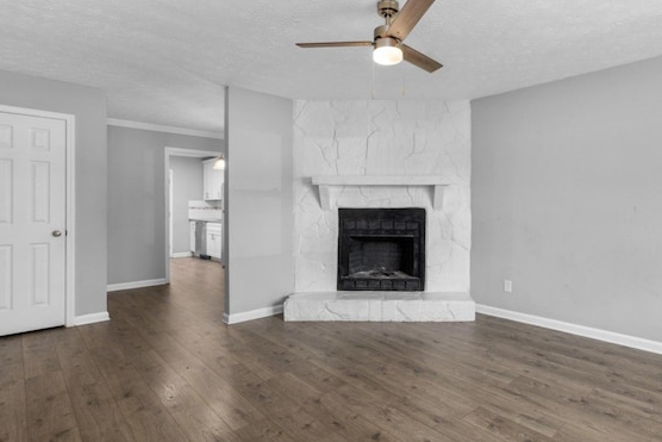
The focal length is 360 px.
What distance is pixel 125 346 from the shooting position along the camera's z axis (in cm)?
323

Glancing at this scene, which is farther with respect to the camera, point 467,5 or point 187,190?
point 187,190

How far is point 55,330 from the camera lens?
144 inches

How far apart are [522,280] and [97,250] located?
458cm

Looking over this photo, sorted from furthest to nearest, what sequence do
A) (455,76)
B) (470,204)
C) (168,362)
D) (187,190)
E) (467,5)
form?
1. (187,190)
2. (470,204)
3. (455,76)
4. (168,362)
5. (467,5)

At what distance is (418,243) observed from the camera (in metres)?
4.21

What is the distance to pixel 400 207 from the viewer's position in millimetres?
4226

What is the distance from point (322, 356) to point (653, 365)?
262 cm

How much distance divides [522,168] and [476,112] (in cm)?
85

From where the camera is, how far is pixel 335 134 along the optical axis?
14.0ft

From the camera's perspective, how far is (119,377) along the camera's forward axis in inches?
103

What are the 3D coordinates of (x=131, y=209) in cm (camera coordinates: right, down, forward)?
(-300, -18, 555)

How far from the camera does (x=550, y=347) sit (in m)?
3.07

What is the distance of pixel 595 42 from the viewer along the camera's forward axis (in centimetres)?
264

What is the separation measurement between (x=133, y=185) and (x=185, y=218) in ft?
11.4

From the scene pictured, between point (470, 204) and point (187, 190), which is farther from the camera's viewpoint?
point (187, 190)

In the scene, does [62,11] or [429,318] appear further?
[429,318]

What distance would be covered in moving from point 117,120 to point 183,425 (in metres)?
4.78

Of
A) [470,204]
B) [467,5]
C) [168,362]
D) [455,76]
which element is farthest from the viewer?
[470,204]

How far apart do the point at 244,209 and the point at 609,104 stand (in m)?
3.67

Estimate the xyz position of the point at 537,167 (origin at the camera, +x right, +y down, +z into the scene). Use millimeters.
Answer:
(2163, -560, 3628)

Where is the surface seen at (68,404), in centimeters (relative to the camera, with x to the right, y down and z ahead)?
(-161, 113, 227)

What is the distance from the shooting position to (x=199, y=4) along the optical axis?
2.28m
